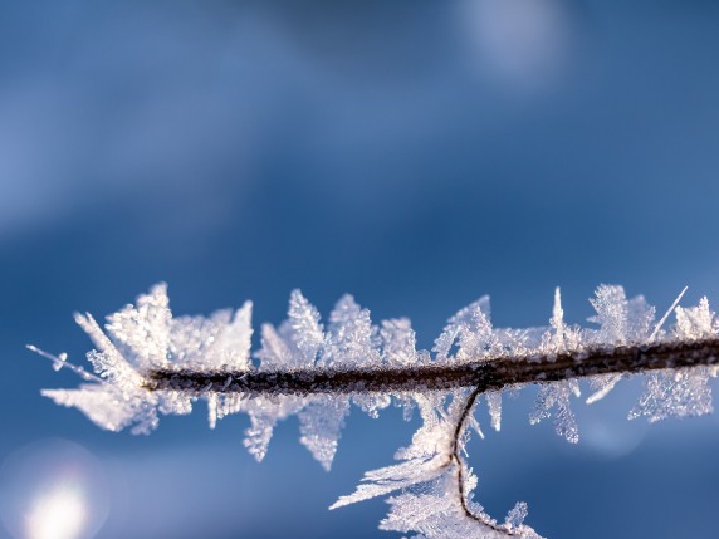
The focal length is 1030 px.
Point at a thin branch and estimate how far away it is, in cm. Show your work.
Pixel: (461, 464)
Edge pixels: (469, 395), (475, 520)
Size in the image = √((475 − 469)² + (520 − 395)²) = 125 px
Actual size ≈ 1.4 cm
Depth = focal length × actual size / size in the image = 1030 × 1.4 / 125 = 11.5 cm
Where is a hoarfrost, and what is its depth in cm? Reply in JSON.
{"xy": [459, 534], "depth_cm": 11.6}
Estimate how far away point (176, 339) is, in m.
0.114
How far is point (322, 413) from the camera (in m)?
0.112
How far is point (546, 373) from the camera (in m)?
0.101
